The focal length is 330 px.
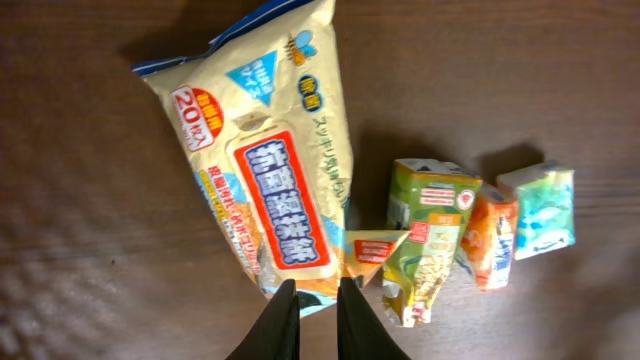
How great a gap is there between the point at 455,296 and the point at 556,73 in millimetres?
222

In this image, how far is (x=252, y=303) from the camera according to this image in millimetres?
298

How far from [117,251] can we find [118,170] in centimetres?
7.1

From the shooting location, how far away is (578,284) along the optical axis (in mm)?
341

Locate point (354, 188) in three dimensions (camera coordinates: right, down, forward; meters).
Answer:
(0.028, 0.006, 0.276)

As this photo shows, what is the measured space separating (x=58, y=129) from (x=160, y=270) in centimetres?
13.3

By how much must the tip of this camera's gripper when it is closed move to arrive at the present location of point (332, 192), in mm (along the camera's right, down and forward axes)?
(7, -27, 107)

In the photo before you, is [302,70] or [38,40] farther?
[38,40]

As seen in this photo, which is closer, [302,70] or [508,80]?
[302,70]

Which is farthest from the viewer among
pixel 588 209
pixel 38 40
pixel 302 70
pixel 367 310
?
pixel 588 209

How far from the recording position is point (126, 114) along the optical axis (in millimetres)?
236

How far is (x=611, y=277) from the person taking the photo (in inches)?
13.54

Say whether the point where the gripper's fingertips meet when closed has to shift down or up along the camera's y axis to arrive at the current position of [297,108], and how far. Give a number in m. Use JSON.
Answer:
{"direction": "up", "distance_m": 0.075}

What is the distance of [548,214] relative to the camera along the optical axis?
274 millimetres

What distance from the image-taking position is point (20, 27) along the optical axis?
8.34 inches

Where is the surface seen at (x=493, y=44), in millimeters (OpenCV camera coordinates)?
(135, -107, 253)

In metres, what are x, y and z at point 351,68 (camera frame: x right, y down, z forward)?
(0.022, -0.085, 0.246)

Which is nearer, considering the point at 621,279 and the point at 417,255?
the point at 417,255

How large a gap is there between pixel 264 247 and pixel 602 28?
31.6 centimetres

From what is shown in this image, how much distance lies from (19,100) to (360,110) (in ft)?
0.799

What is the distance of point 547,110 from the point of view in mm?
276

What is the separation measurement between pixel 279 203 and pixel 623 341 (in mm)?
451

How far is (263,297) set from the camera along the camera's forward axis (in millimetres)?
297

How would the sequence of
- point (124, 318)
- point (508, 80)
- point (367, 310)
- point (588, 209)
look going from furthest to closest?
point (588, 209)
point (124, 318)
point (508, 80)
point (367, 310)

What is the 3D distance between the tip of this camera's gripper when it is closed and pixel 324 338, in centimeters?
25.7

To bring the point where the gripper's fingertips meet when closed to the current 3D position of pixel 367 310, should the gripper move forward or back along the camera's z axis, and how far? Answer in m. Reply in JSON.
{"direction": "back", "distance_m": 0.020}

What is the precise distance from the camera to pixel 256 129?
18.9cm
